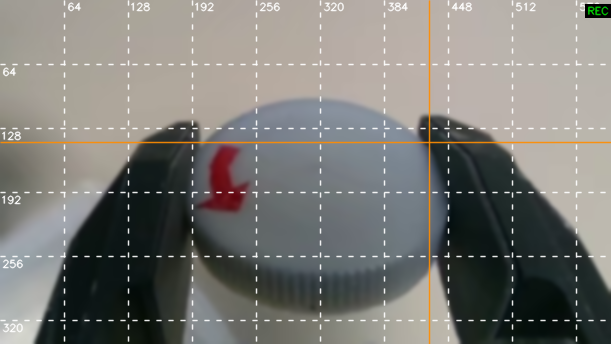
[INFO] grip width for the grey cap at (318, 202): 48 mm
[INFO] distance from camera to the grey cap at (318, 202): 104 mm
